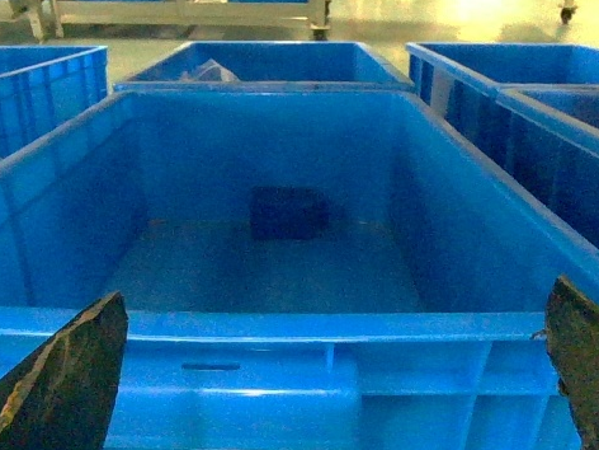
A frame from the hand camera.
how about the large blue bin at (363, 356), up or down from the gripper axis in the gripper cam? Down.
Distance of the deep blue bin at (570, 150) from the gripper fingertips? Report lengths in centimeters. Round it. 39cm.
For the large blue bin at (363, 356), what's the left/right correction for the gripper? Report lengths in centimeters. Round it. 2cm to the right.
if the hand moves 2cm straight ahead, does it still fall short of the large blue bin at (363, 356) Yes.
